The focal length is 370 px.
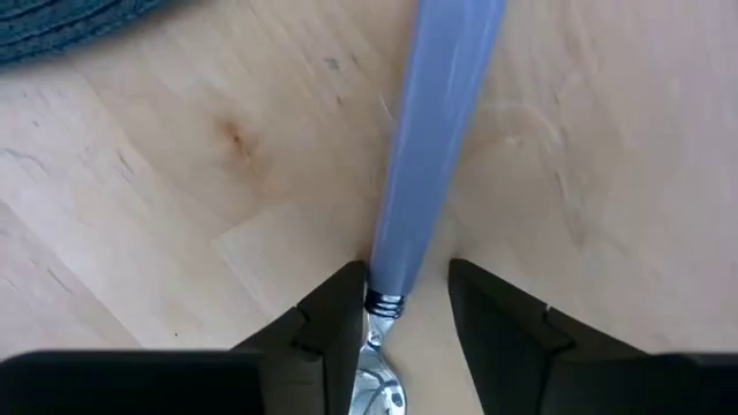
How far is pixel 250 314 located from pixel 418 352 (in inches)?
2.10

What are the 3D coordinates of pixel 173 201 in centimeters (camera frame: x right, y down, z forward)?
(-5.4, -0.2, 10.2)

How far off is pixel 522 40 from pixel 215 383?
8.9 centimetres

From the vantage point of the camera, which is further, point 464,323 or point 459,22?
point 464,323

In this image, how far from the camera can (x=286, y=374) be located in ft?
0.129

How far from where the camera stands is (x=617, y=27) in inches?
3.27

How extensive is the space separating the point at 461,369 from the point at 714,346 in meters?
0.077

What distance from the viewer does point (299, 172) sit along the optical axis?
0.098 meters

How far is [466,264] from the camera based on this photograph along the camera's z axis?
0.324 ft

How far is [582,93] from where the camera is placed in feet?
0.291

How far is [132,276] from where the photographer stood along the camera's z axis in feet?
0.367

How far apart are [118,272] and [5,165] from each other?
0.040 meters

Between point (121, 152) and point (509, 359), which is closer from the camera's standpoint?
point (509, 359)

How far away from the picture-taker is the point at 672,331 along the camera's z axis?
113mm

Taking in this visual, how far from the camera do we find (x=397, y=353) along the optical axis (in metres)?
0.115

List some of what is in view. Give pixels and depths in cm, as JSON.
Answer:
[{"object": "lavender-handled spoon", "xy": [421, 150], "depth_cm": 8.0}]

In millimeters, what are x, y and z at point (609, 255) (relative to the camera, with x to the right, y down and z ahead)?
(67, 13, 104)
